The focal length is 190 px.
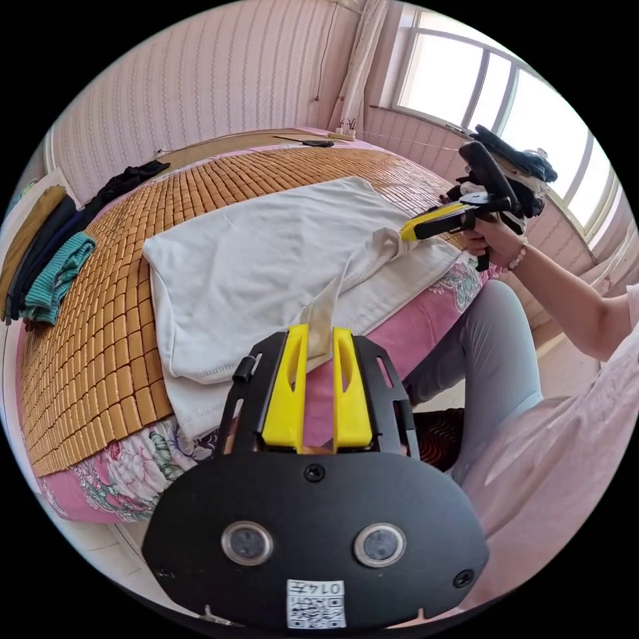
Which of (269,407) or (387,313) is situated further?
(387,313)

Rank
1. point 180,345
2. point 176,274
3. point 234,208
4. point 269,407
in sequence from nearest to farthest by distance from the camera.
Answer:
point 269,407
point 180,345
point 176,274
point 234,208

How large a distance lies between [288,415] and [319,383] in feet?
0.416

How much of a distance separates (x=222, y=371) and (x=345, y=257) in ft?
0.729

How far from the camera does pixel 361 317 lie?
226mm

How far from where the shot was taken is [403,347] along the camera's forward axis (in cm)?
23.3

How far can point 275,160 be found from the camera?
53.0cm

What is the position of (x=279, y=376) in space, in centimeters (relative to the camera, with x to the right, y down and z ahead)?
(-1.9, 2.3, 8.4)

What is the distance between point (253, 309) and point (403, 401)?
0.614 feet

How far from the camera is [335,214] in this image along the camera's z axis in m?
0.319

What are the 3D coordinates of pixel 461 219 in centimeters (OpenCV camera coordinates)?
(19.7, -15.0, 19.3)

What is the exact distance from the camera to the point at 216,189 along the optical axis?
39.0 centimetres

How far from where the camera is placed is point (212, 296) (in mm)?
211

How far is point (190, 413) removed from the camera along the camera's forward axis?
0.144 meters

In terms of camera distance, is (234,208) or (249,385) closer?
(249,385)

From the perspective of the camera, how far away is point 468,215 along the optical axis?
0.189 metres

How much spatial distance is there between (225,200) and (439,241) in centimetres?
50.6

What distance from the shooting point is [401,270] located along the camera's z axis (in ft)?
0.900

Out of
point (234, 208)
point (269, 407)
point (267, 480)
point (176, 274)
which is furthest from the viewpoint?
point (234, 208)

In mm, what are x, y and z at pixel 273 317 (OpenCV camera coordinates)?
(-54, -10, 209)

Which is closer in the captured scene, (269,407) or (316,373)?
(269,407)

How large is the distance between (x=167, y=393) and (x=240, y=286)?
0.153 m

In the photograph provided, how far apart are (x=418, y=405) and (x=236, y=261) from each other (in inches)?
31.66
